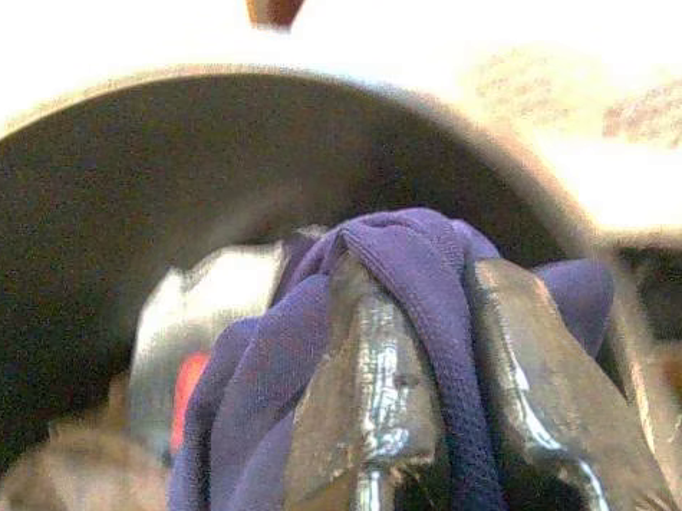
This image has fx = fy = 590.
distance between point (508, 303) and the purple-blue garment located at (447, 319) ... 8 mm.
distance between point (99, 99) and point (664, 78) ... 215 mm.
distance between point (496, 427) and point (412, 218) ... 42 mm.
distance between point (460, 392) and point (668, 132) ... 227 mm.
depth at the purple-blue garment located at (447, 319) ... 69 mm.
point (412, 218) camera range ... 95 mm.
more distant of point (664, 78) / point (496, 427) ... Point (664, 78).
